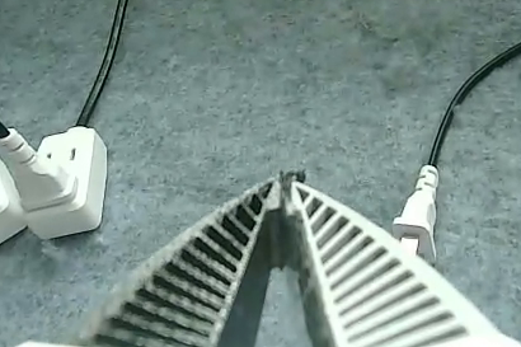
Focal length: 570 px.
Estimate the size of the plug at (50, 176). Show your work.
True size ≈ 4.9 cm
Endpoints: (50, 137), (52, 238)
Size in the image = √((52 - 50)² + (238 - 137)²) = 101 px
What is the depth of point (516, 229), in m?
0.229
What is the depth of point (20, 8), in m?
0.380
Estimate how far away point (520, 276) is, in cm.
21.7
